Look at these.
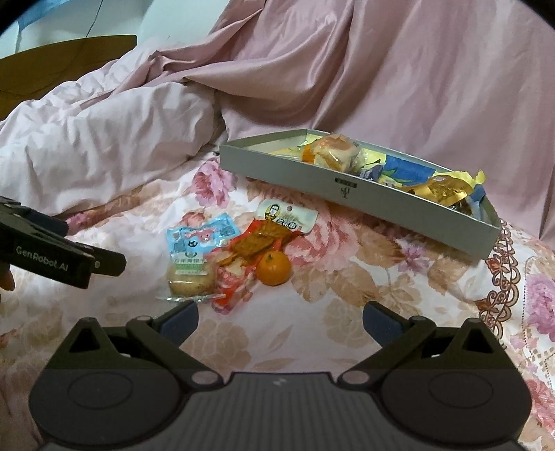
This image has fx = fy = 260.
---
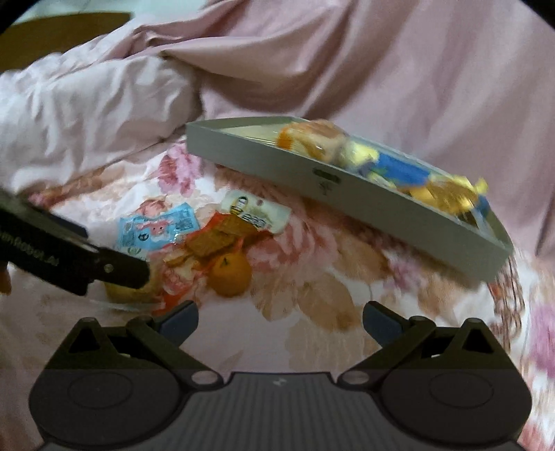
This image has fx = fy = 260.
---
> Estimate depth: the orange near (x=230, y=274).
19.9 centimetres
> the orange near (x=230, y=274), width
4.1 centimetres
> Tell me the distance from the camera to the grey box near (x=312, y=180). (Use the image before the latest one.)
26.4 centimetres
